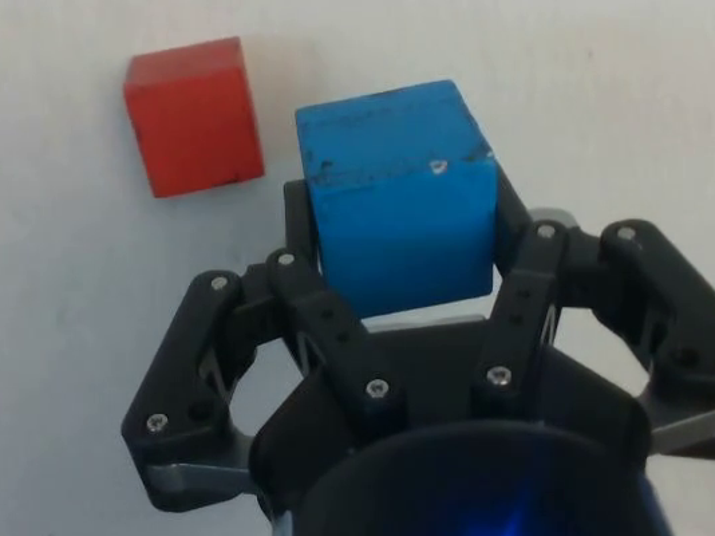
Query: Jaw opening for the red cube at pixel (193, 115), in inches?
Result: 1.9 in, roughly.
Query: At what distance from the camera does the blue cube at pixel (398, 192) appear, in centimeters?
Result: The depth is 20.0 cm.
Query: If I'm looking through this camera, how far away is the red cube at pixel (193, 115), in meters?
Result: I'd say 0.331 m.
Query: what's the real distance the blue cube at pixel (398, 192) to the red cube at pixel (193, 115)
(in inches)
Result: Around 6.1 in, point to point.
